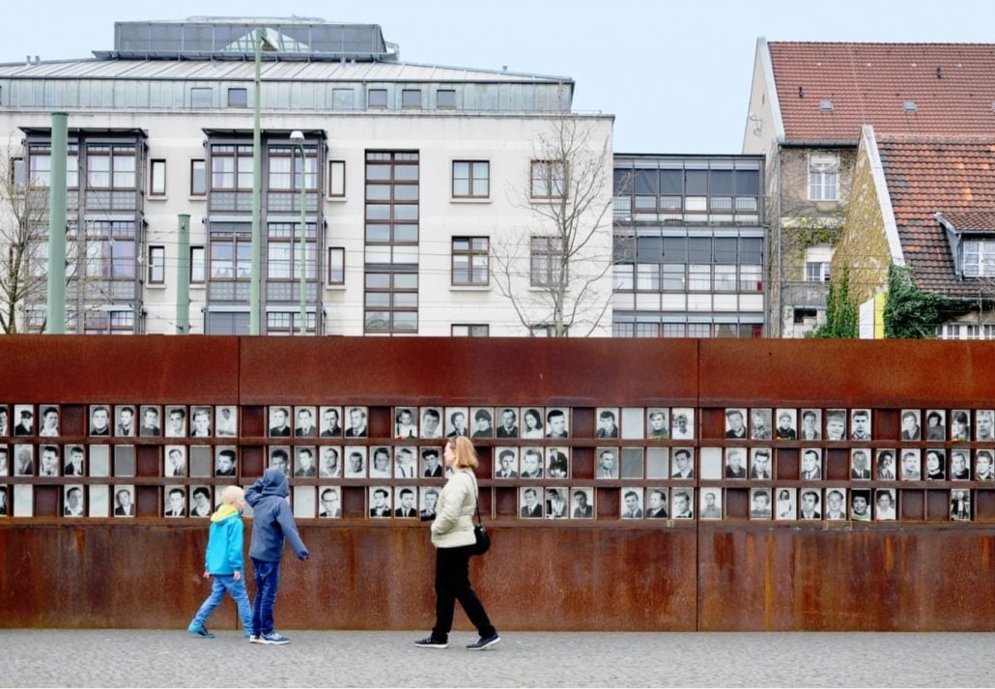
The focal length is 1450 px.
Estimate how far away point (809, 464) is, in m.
12.74
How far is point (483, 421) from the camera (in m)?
12.66
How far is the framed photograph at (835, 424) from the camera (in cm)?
1275.0
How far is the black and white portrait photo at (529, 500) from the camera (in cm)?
1266.4
